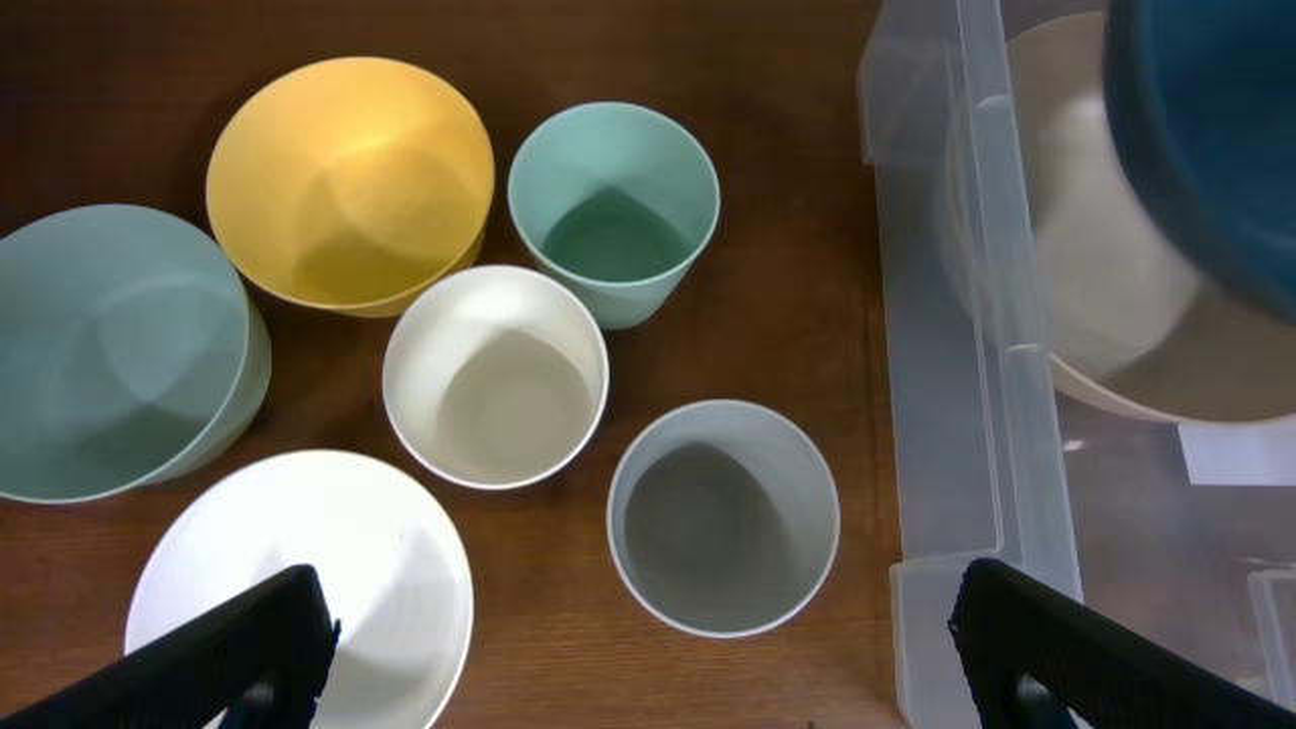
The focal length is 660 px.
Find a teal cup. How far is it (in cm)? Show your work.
Pixel: (132, 331)
Edges: (135, 207), (135, 484)
Apparent size = 484 - 207 = 277 px
Physical size ~ 11.6 cm
Depth = focal length * physical size / apparent size = 660 * 11.6 / 277 = 27.6 cm
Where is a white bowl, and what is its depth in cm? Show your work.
Pixel: (320, 509)
Edges: (175, 524), (467, 643)
Apparent size = sqrt((467 - 175)**2 + (643 - 524)**2) = 315 px
Physical size ~ 11.6 cm
Depth = focal length * physical size / apparent size = 660 * 11.6 / 315 = 24.3 cm
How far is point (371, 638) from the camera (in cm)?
27.1
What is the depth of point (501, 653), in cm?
27.6
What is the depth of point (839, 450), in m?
0.31
